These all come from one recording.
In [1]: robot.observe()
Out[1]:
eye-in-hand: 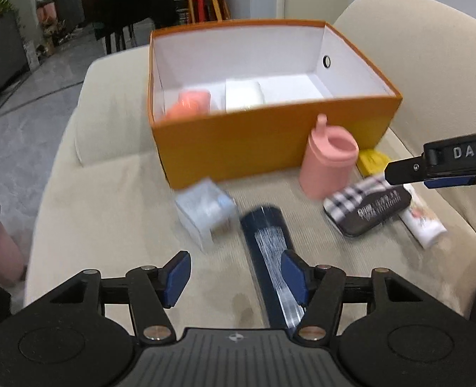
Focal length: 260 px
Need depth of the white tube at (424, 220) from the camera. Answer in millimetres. approximately 240 millimetres
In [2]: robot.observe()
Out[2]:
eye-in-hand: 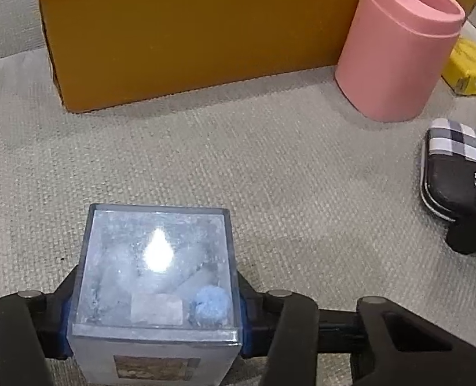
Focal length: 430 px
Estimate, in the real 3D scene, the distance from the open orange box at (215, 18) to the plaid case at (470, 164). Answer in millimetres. approximately 145 millimetres
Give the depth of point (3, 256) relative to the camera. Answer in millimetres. approximately 156 millimetres
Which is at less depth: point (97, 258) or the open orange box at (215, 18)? point (97, 258)
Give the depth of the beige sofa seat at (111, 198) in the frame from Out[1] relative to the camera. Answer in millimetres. approximately 307 millimetres
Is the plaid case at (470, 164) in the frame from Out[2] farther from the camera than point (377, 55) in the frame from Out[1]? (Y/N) N
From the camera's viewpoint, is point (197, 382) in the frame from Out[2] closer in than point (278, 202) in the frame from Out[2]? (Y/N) Y
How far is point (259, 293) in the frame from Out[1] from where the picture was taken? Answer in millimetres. approximately 224 millimetres
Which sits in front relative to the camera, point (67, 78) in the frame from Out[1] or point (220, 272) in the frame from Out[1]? point (220, 272) in the frame from Out[1]
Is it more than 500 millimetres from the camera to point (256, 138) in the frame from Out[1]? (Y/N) N
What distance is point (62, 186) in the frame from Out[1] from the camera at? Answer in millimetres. approximately 341 millimetres
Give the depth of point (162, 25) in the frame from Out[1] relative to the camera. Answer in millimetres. approximately 1665 millimetres
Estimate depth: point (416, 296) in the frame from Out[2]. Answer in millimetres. approximately 171 millimetres
